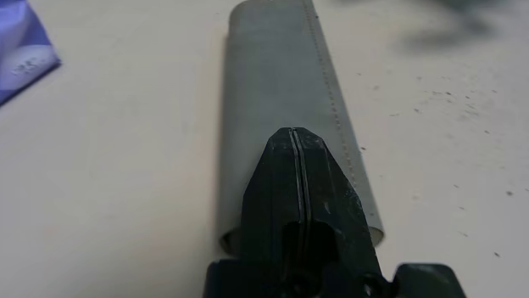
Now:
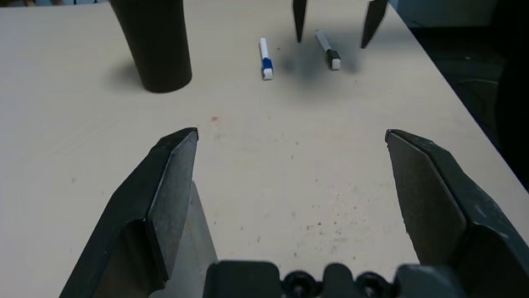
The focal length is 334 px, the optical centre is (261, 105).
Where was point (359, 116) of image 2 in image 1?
[512, 16]
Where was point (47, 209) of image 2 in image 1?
[167, 15]
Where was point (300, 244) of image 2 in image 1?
[423, 104]
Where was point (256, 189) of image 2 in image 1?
[379, 49]
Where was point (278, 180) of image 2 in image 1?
[405, 47]
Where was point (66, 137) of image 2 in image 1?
out of view
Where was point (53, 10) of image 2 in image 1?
out of view
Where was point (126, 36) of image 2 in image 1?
out of view
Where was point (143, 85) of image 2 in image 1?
out of view
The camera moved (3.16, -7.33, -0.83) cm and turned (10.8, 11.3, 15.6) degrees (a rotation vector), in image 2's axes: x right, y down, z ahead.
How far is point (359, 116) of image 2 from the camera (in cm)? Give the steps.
Match in image 1: (512, 16)
Lens distortion: small
Without the rotation = (512, 16) rotated by (-10.8, -11.3, -15.6) degrees = (394, 40)
Disparity in y = 40 - 116 = -76 px
Pixels from centre = 40 - 105 = -65 px
Depth = (focal length × move down - pixels from centre × move ahead) / disparity = (334 × (-7.33) - (-65) × (-0.83)) / (-76) = (-2448.22 - 53.95) / (-76) = -2502.17 / (-76) = 32.9 cm
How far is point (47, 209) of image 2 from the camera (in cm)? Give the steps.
Match in image 1: (167, 15)
Lens distortion: small
Without the rotation = (167, 15) rotated by (-10.8, -11.3, -15.6) degrees = (81, 114)
Disparity in y = 114 - 209 = -95 px
Pixels from centre = 114 - 105 = 9 px
Depth = (focal length × move down - pixels from centre × move ahead) / disparity = (334 × (-7.33) - 9 × (-0.83)) / (-95) = (-2448.22 - (-7.47)) / (-95) = -2440.75 / (-95) = 25.7 cm
